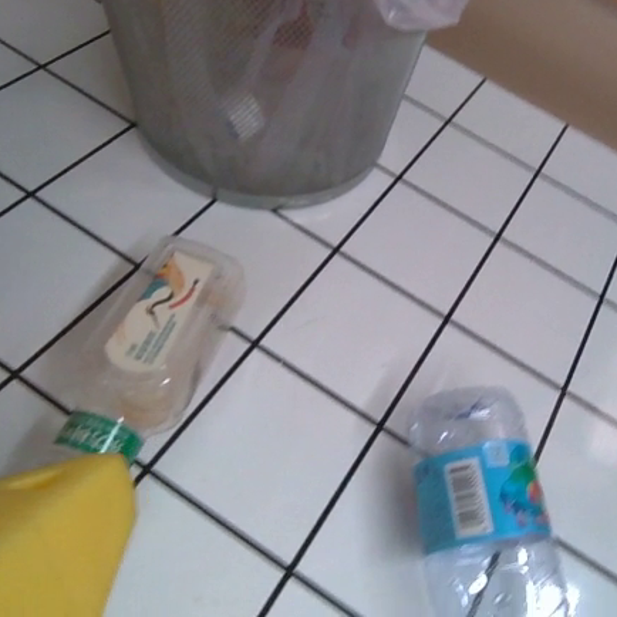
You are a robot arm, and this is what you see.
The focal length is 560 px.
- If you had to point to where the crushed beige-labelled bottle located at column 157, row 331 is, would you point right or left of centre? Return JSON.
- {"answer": "left"}
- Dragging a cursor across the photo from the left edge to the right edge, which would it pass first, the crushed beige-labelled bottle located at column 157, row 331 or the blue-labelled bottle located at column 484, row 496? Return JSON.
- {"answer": "the crushed beige-labelled bottle"}
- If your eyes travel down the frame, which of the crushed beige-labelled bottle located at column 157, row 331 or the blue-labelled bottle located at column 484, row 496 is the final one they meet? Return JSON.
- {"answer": "the blue-labelled bottle"}
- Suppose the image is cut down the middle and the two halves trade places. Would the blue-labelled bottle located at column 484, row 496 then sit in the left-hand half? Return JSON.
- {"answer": "yes"}
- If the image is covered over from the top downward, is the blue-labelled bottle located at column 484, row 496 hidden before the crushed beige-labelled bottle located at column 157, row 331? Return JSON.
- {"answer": "no"}
